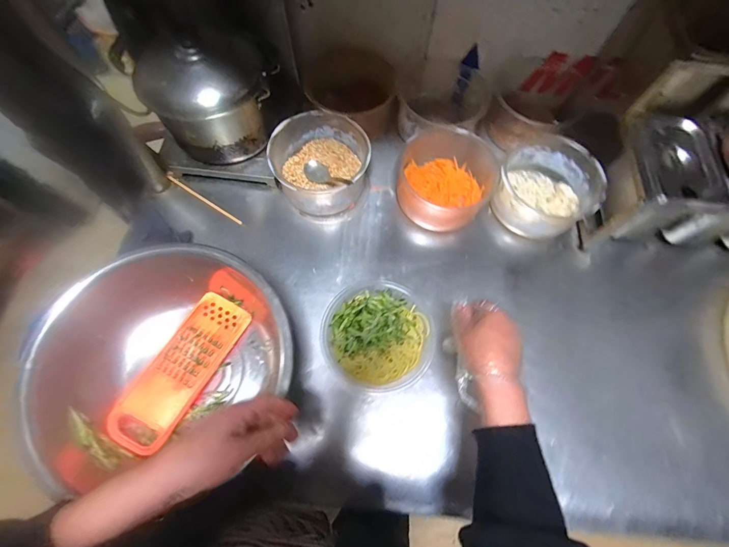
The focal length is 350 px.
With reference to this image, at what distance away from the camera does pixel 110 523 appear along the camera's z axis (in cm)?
27.6

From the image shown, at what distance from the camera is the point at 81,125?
0.628 metres

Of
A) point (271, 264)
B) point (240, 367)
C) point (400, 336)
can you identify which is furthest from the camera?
point (271, 264)

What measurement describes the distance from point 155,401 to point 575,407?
638 millimetres

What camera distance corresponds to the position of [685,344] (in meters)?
0.599

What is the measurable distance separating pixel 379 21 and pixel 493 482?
0.833m

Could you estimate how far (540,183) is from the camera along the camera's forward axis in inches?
27.13

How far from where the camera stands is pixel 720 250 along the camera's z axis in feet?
2.190

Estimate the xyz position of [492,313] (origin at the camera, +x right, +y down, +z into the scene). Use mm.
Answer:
(156, 50, 423)

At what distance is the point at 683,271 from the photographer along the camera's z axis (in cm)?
67.6

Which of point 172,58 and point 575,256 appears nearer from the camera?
point 172,58

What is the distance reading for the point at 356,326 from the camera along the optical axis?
50.5 cm

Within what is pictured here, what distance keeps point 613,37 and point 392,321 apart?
0.659m

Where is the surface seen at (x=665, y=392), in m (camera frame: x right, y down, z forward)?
(0.481, 0.190, 0.553)

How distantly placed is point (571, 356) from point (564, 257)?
0.601 feet

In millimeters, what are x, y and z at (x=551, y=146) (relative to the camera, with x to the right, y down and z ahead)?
(351, -238, 649)

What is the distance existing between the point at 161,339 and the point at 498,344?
1.682 ft

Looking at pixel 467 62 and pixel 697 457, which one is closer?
pixel 697 457

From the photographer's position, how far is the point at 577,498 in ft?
1.636

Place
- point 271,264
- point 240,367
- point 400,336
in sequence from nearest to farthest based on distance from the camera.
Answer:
point 400,336, point 240,367, point 271,264

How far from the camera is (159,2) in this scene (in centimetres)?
55.8

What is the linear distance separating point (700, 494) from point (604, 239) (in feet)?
1.319

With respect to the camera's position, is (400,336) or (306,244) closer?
(400,336)
